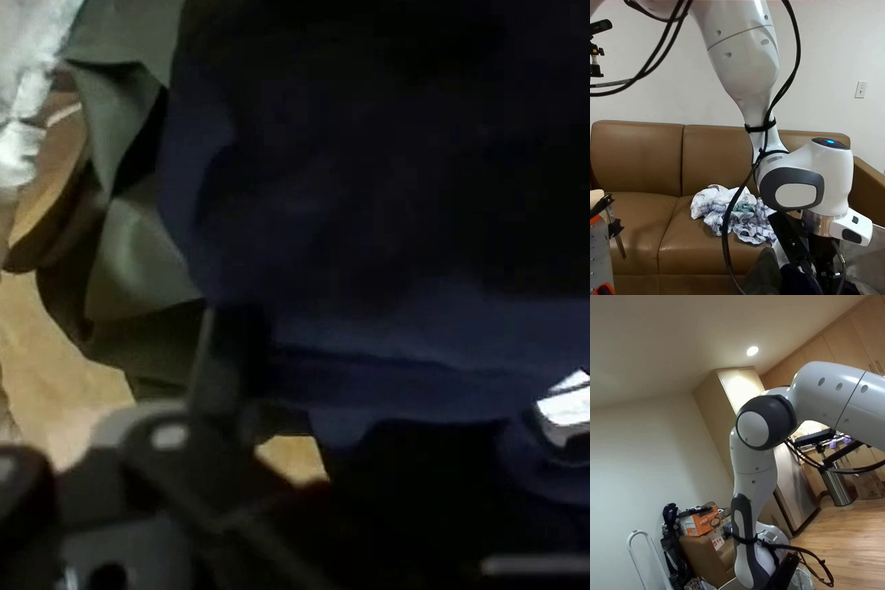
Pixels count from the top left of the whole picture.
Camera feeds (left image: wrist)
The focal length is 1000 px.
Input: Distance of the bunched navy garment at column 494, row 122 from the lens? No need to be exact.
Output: Maybe 0.15 metres.
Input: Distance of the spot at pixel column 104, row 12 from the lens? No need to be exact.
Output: Maybe 0.29 metres.
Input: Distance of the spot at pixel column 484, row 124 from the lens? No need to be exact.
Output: Maybe 0.15 metres.
